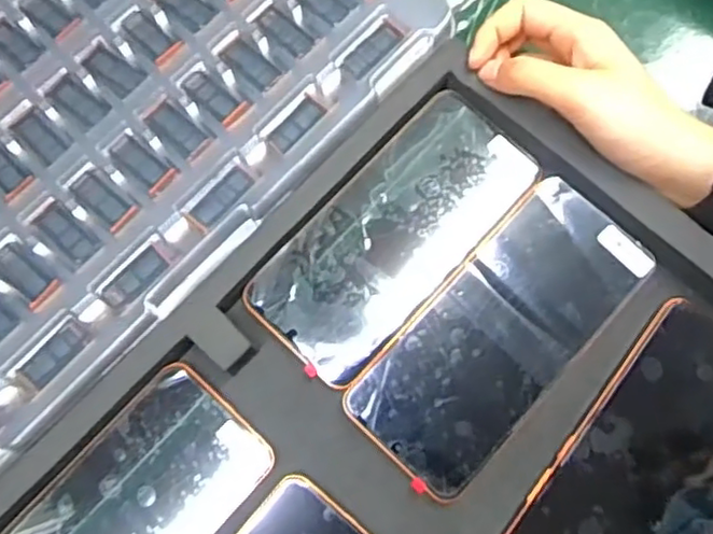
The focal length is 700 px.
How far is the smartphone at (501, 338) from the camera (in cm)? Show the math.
Edge pixels: (604, 214), (393, 456)
Actual size across the line of sight ≈ 16.7 cm
Size in the image = √((604 - 393)² + (456 - 214)²) = 321 px
Depth = focal length · actual size / size in the image = 700 · 16.7 / 321 = 36.4 cm
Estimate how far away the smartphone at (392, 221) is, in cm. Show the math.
Edge pixels: (495, 125), (290, 345)
Actual size across the line of sight ≈ 16.4 cm
Size in the image = √((495 - 290)² + (345 - 125)²) = 301 px
Depth = focal length · actual size / size in the image = 700 · 16.4 / 301 = 38.1 cm
